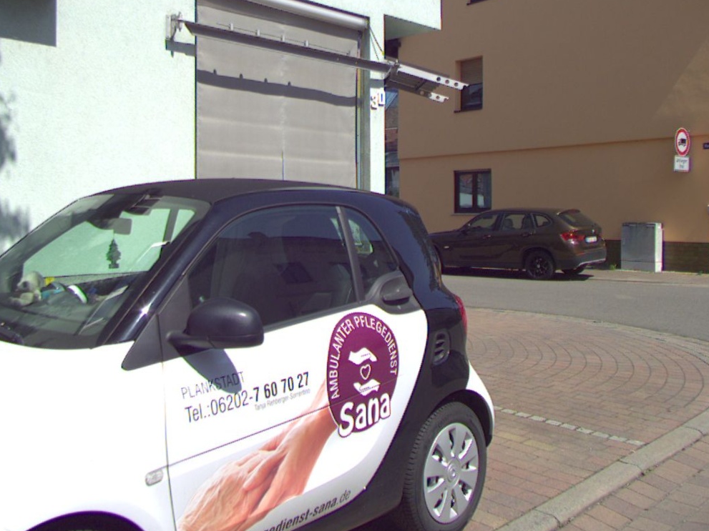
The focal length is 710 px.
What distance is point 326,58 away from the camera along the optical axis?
25.3 feet

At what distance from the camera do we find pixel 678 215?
679 inches

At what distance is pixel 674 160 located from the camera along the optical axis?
56.6 ft

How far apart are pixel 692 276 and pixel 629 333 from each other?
26.8ft

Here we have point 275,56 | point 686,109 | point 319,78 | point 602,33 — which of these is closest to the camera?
point 275,56

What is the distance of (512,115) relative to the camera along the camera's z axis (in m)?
20.0

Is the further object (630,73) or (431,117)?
(431,117)

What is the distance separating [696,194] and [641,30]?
12.8 ft

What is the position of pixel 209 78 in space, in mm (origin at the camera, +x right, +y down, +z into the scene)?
(-1395, -1719, 6567)

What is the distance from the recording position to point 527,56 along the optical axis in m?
19.5

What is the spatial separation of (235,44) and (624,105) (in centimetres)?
1350

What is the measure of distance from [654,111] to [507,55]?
4271 millimetres

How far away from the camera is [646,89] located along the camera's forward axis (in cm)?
1745

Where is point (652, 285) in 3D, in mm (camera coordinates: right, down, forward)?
(5322, 305, 13973)

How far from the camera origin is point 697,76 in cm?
1667

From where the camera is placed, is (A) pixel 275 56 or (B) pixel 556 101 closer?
(A) pixel 275 56

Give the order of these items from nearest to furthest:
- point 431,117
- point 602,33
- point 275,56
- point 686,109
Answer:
point 275,56, point 686,109, point 602,33, point 431,117

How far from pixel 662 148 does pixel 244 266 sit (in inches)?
629

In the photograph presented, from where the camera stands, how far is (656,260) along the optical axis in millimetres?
17349

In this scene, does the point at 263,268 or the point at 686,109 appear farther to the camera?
the point at 686,109

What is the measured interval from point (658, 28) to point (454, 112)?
5.85m

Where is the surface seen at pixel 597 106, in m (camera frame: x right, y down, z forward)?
(5.88, -3.80, 18.31)

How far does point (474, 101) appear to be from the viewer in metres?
24.9
